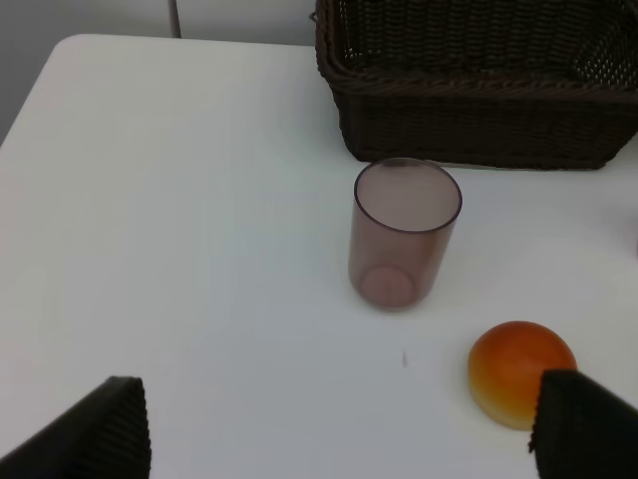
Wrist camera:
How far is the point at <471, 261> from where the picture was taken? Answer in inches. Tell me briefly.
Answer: Somewhere near 19.5 inches.
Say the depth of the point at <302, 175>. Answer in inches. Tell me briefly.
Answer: Somewhere near 21.6 inches.
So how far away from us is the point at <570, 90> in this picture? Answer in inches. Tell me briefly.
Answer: Around 18.2 inches.
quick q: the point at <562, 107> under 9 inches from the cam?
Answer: No.
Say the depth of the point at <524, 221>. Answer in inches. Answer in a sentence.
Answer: It's roughly 20.7 inches from the lens.
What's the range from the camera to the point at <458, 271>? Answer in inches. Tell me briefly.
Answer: About 19.2 inches from the camera.
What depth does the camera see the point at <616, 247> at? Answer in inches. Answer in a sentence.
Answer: It's roughly 20.1 inches from the lens.
